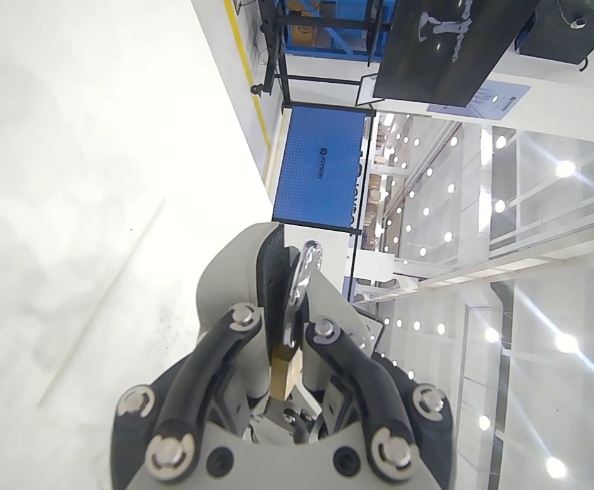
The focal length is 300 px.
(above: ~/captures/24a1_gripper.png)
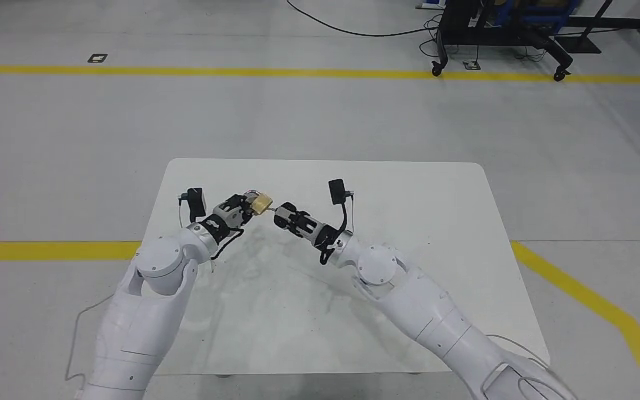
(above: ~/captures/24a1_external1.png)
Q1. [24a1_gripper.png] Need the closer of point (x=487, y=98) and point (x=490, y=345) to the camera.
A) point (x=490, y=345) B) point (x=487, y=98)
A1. B

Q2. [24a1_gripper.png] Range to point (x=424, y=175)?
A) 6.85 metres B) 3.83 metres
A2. A

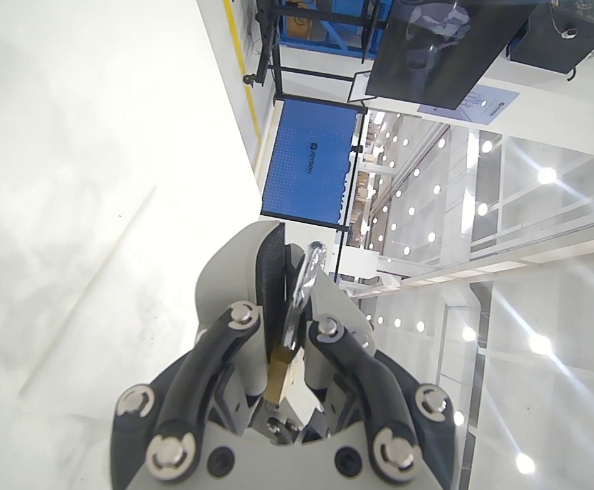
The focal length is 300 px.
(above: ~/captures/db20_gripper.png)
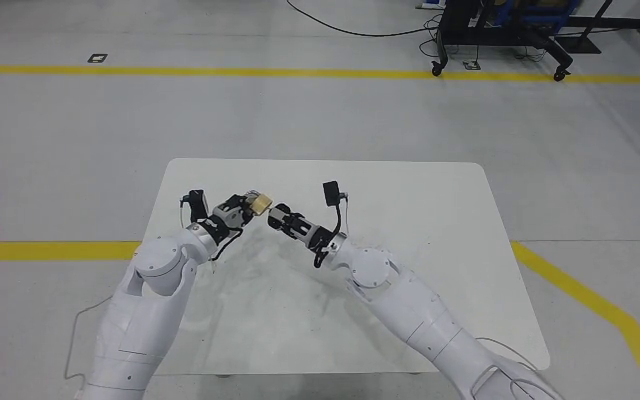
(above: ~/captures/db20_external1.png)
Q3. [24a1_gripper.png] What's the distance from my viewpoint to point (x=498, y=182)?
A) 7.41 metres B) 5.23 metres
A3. B

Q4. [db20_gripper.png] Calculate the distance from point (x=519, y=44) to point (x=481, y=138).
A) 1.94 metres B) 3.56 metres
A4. B

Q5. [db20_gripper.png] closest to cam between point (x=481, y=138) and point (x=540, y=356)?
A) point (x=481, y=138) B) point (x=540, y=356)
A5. B

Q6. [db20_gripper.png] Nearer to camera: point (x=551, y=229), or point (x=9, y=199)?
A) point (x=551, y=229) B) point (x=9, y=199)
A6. B

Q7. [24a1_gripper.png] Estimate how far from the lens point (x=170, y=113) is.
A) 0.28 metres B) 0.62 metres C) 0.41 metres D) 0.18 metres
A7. A

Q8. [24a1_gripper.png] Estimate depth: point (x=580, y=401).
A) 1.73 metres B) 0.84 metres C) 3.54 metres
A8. C

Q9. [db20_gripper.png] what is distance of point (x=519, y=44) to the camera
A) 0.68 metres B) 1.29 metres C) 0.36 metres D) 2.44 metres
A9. D

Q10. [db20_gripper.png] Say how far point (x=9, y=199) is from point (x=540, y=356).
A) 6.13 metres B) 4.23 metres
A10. A

